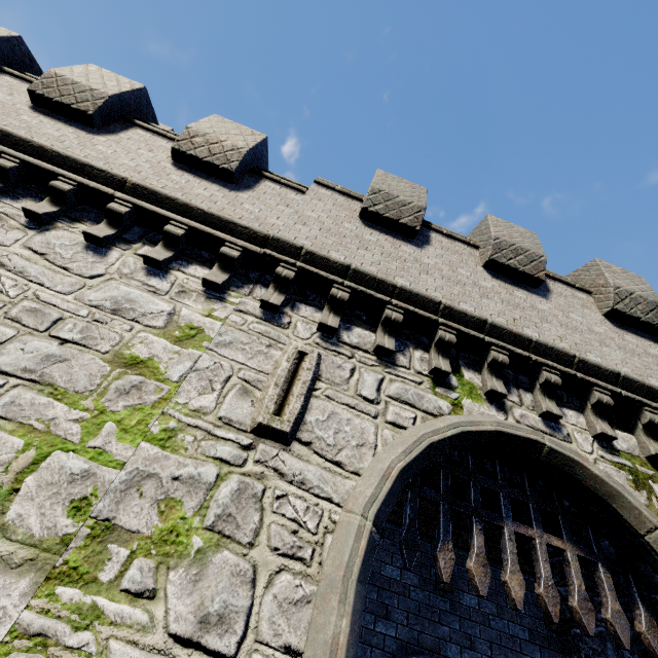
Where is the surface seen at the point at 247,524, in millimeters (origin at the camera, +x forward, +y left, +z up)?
(3377, 839, -2010)

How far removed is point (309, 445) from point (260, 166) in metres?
6.75

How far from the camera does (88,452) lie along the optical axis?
3.43 meters

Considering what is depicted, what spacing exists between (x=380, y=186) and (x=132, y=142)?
17.4 ft

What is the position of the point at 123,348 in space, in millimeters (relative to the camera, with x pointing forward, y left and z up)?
(4305, 2684, -249)

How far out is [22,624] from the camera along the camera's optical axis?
2.54 meters

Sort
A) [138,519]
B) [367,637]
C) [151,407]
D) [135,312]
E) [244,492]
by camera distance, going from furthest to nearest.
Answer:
[367,637] > [135,312] > [151,407] > [244,492] > [138,519]

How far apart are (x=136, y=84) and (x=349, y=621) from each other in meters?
10.4

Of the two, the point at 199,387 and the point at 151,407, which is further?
the point at 199,387

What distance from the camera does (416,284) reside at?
623 centimetres

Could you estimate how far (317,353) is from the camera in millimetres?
4941

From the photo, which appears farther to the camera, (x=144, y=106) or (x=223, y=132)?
(x=144, y=106)

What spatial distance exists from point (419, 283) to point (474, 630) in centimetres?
599

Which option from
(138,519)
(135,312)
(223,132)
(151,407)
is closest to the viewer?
(138,519)

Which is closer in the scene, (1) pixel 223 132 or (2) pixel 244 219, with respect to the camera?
(2) pixel 244 219

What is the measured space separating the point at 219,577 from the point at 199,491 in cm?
79

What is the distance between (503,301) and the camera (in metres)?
6.70

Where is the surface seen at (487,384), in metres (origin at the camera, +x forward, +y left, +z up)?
(5.50, -2.66, -0.92)

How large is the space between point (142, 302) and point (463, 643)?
737 centimetres

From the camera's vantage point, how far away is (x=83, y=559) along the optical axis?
287cm

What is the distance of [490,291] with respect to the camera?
22.4 feet

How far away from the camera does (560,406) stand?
19.3ft

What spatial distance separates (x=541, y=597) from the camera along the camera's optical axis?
432cm
